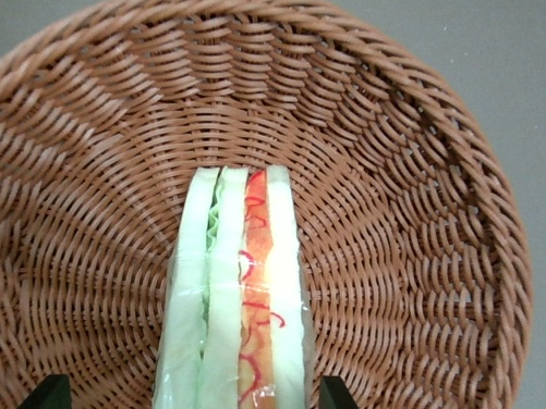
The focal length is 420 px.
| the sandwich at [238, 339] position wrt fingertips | Right by 1.5 centimetres, up by 2.3 centimetres and back by 1.4 centimetres |
